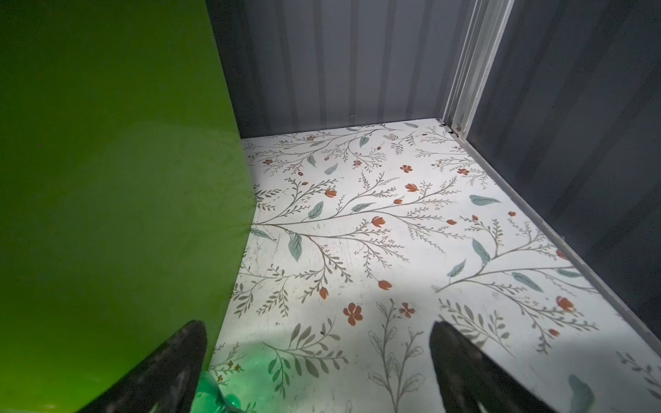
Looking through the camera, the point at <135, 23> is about 10.6 cm away.
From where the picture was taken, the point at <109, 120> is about 9.6 cm away.
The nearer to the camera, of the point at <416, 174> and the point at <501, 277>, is the point at <501, 277>.
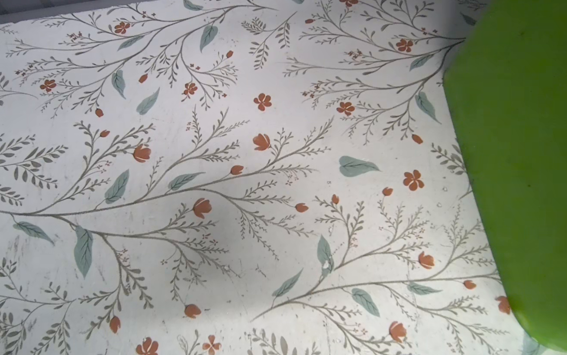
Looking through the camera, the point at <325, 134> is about 26.3 cm away.
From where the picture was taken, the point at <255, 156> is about 25.1 cm away.
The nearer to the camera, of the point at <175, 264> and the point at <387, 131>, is the point at <175, 264>.
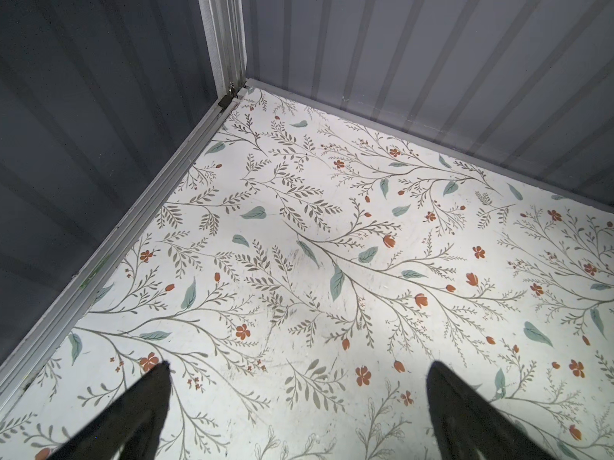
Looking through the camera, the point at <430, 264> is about 32.4 cm away.
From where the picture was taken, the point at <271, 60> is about 44.3 cm away.
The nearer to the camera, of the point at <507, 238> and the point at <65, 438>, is the point at <65, 438>.
